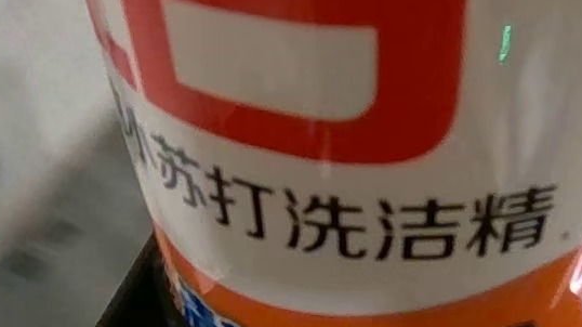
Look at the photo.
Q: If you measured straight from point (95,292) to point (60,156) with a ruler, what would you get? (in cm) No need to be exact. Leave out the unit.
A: 11
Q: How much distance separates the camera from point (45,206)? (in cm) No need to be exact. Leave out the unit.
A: 46
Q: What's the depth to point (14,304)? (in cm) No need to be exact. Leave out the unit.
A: 47
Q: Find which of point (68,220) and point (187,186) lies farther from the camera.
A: point (68,220)
